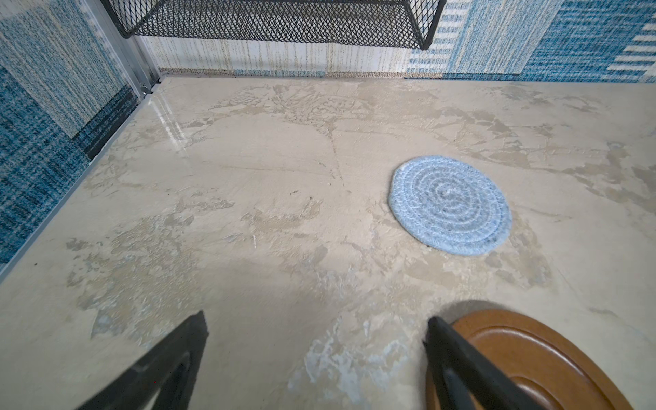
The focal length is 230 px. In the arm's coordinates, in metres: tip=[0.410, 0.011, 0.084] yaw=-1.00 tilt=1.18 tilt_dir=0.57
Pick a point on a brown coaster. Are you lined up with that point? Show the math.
Brown coaster: pixel (541, 360)
Where the gripper would land if lowered straight down: (313, 358)
Error right in the image ≈ 0.136 m
Error up in the image ≈ -0.003 m
Image right, in the arm's axes = (cos(yaw), sin(yaw)) = (cos(-1.00), sin(-1.00)) = (0.540, -0.841)
Image up, in the arm's axes = (-sin(yaw), cos(yaw)) = (0.841, 0.540)
Move = error right · image right + error up · image up = 0.136 · (0.540, -0.841) + (-0.003) · (0.841, 0.540) = (0.071, -0.116) m
New position = tip + move = (0.410, 0.011) + (0.071, -0.116) = (0.481, -0.105) m
Length of the move = √(0.071² + (-0.116)²) = 0.136 m
Lined up (within 0.02 m)? 0.136 ≥ 0.02, so no
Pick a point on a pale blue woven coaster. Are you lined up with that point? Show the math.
Pale blue woven coaster: pixel (447, 204)
Where the gripper would land if lowered straight down: (313, 358)
Error right in the image ≈ 0.125 m
Error up in the image ≈ 0.112 m
Image right, in the arm's axes = (cos(yaw), sin(yaw)) = (cos(-1.00), sin(-1.00)) = (0.540, -0.841)
Image up, in the arm's axes = (-sin(yaw), cos(yaw)) = (0.841, 0.540)
Move = error right · image right + error up · image up = 0.125 · (0.540, -0.841) + 0.112 · (0.841, 0.540) = (0.162, -0.045) m
New position = tip + move = (0.410, 0.011) + (0.162, -0.045) = (0.572, -0.034) m
Length of the move = √(0.162² + (-0.045)²) = 0.168 m
Lined up (within 0.02 m)? 0.168 ≥ 0.02, so no
